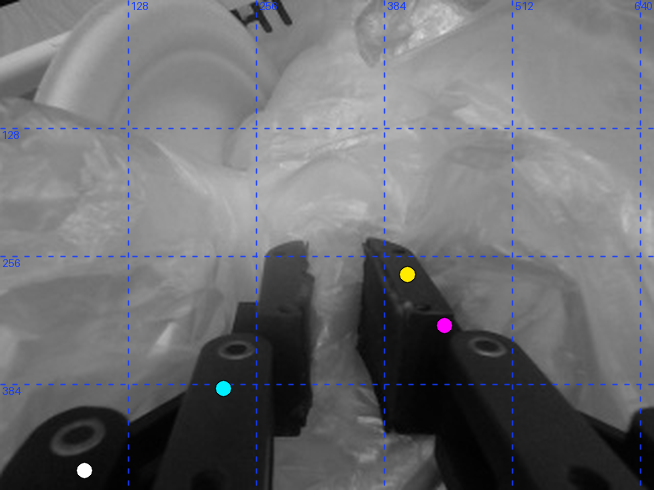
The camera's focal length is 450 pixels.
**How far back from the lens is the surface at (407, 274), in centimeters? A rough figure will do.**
8

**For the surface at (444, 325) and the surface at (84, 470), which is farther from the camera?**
surface at (444, 325)

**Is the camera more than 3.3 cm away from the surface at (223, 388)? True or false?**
True

